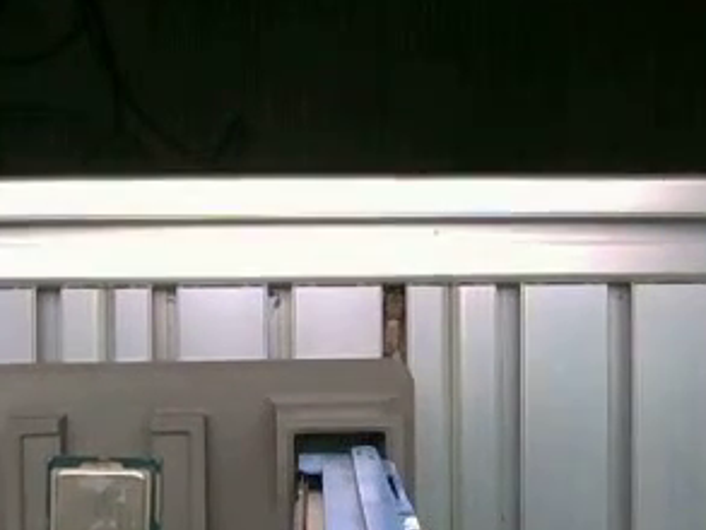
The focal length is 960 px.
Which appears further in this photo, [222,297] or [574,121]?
[574,121]

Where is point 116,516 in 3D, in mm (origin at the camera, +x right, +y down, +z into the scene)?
(-76, 81, 303)

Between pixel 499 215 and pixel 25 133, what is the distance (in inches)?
37.02

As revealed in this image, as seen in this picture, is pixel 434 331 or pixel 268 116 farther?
pixel 268 116

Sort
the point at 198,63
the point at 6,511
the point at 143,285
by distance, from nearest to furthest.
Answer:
the point at 6,511, the point at 143,285, the point at 198,63

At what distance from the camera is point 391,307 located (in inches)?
13.20

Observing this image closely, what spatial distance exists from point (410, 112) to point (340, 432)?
91.2 cm

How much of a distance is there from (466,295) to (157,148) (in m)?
0.88

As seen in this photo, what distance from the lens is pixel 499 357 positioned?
336mm

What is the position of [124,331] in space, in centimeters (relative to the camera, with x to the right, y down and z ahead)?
(-7.9, 2.3, 32.6)

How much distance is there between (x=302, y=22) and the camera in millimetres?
1168

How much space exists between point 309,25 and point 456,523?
92.3 cm

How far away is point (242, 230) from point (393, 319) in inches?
2.42

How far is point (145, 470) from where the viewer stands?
0.30 meters

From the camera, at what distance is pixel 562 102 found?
1188 millimetres

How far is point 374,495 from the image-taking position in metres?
0.21

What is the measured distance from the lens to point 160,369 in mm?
318

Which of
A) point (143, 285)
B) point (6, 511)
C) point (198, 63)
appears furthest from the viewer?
point (198, 63)

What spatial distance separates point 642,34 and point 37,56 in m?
0.74

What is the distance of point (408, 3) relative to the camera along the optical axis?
1176 mm

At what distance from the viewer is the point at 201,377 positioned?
12.55 inches

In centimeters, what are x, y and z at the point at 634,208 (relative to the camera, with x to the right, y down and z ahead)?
(9.9, -2.0, 33.8)

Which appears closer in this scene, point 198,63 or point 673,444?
point 673,444
